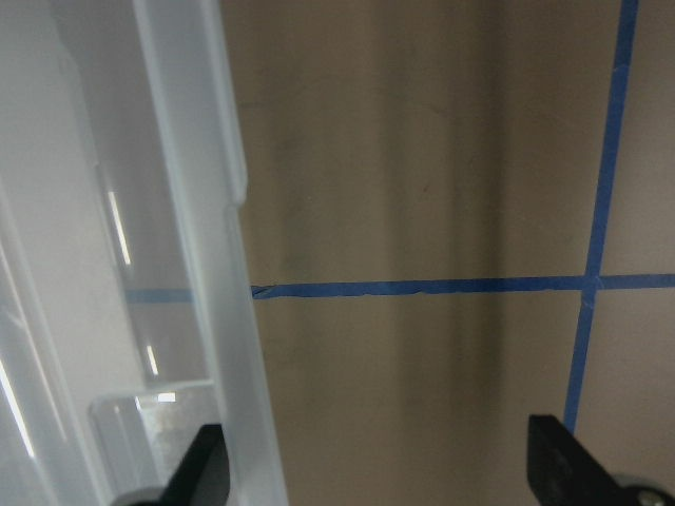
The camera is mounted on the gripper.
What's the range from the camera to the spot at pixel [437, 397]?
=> 35.4 cm.
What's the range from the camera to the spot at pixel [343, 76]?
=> 28.5 cm.
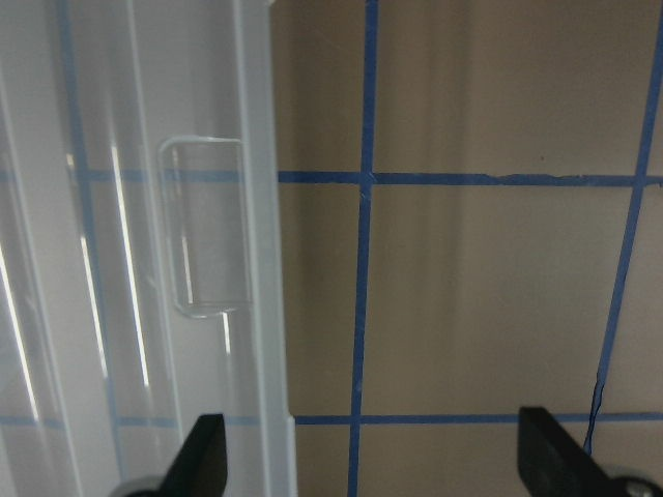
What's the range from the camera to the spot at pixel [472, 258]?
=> 43.3 cm.
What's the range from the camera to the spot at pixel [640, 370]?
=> 47.1 cm.
